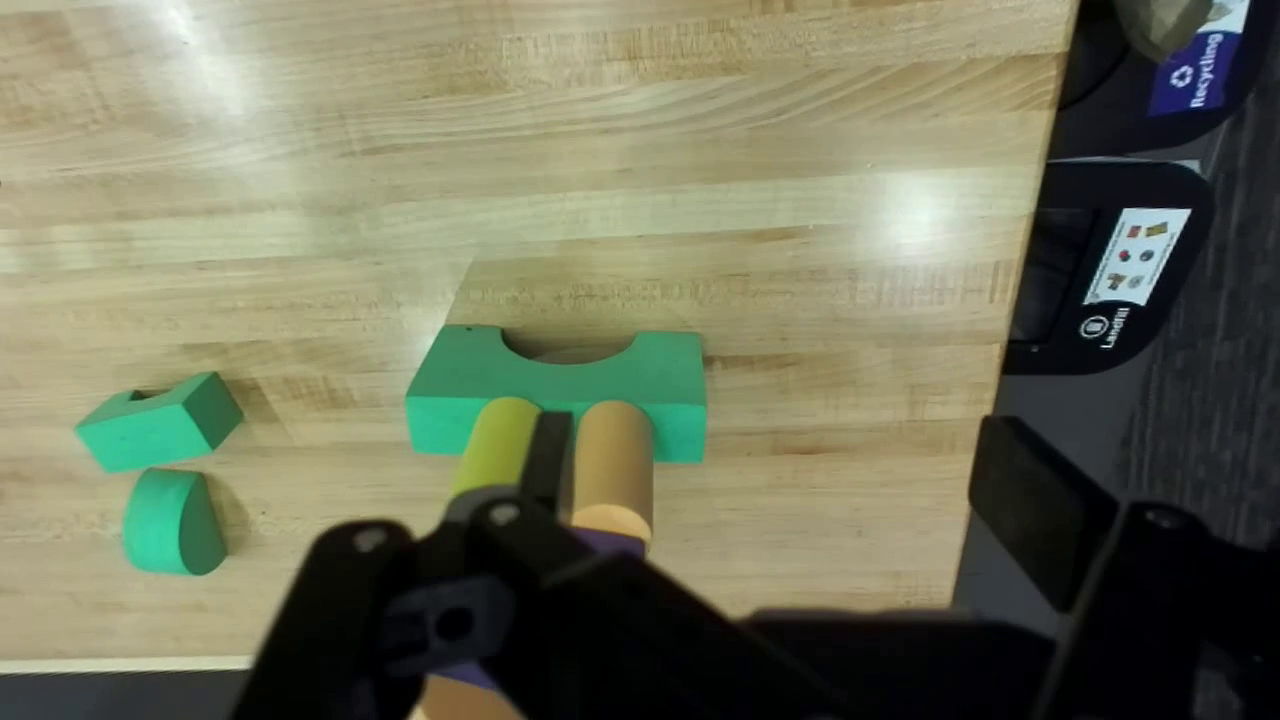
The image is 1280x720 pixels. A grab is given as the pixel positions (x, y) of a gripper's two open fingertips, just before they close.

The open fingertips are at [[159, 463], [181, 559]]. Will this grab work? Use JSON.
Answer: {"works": true}

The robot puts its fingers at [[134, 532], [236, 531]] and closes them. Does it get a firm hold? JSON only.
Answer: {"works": true}

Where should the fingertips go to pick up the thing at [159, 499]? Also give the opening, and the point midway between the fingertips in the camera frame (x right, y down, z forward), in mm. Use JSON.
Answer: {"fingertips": [[124, 491], [239, 562]], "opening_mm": 88, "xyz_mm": [-315, 116, 506]}

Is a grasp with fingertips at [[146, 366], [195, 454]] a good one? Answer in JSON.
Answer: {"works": true}

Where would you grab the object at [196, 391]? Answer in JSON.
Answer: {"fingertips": [[150, 354], [212, 459]]}

